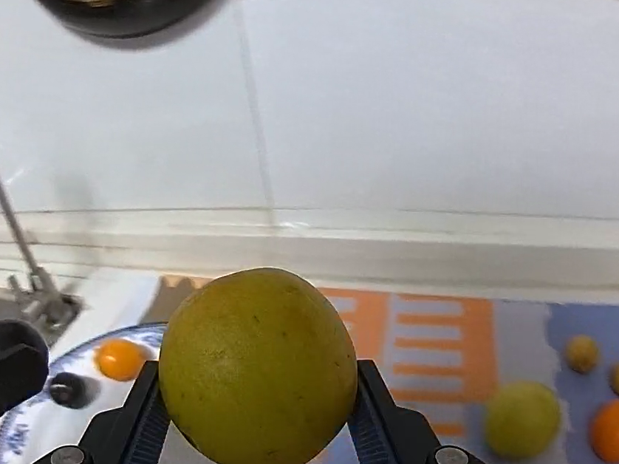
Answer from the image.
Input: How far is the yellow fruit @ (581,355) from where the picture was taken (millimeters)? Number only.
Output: 250
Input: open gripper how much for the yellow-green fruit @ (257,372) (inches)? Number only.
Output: 1.8
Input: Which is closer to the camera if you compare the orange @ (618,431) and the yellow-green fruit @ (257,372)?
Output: yellow-green fruit
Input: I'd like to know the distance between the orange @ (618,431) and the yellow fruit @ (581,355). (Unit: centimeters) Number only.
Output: 7.3
